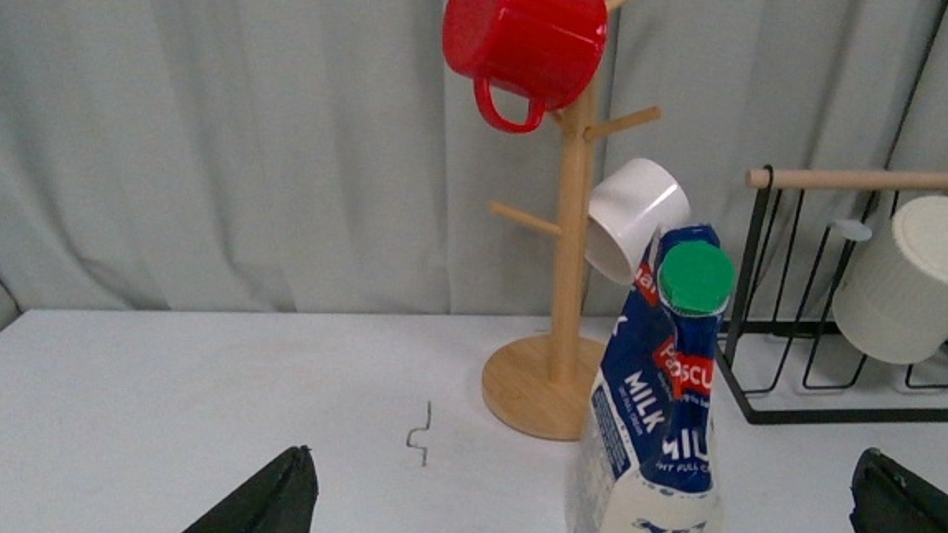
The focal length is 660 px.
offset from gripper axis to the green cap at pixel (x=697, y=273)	right by 70 mm, then down by 55 mm
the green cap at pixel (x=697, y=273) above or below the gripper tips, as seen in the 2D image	above
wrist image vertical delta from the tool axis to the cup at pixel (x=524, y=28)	up by 27 mm
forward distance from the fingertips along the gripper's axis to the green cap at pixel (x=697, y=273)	173 mm
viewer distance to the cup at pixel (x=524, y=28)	348 mm
